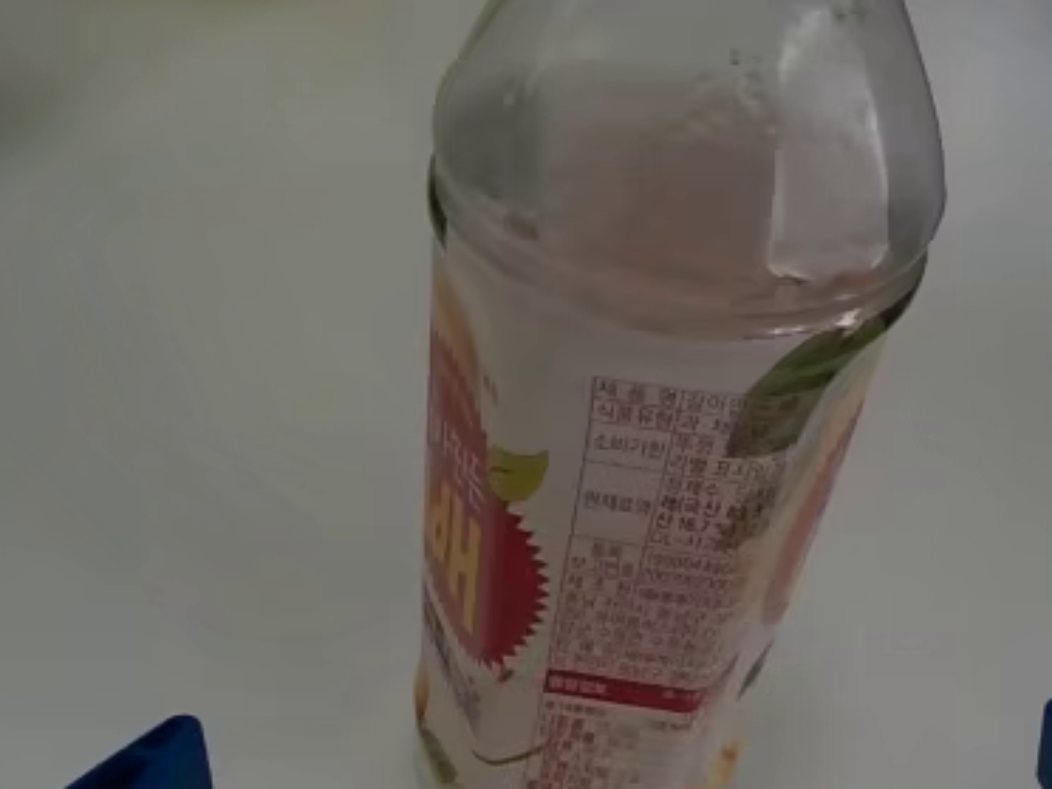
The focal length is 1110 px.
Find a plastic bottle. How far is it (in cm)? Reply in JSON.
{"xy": [680, 205], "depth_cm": 12.2}
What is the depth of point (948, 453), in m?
0.337
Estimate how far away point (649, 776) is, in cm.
19.7
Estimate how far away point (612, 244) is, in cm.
12.5
